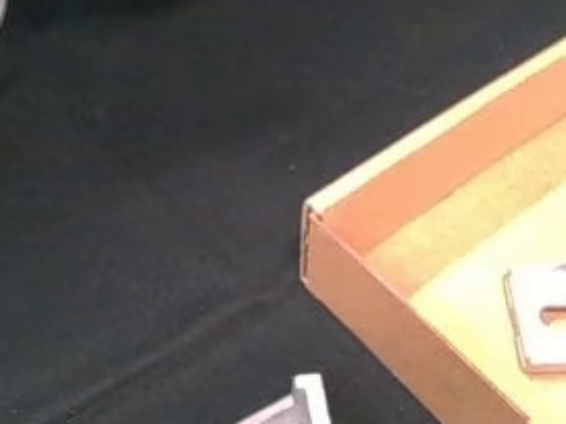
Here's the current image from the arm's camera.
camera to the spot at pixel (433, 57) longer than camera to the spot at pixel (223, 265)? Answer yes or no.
Yes.
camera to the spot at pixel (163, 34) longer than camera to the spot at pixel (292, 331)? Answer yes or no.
Yes.
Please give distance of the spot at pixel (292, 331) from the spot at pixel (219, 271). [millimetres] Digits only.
33
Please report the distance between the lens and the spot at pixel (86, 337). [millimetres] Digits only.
254
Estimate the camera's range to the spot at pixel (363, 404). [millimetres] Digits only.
244
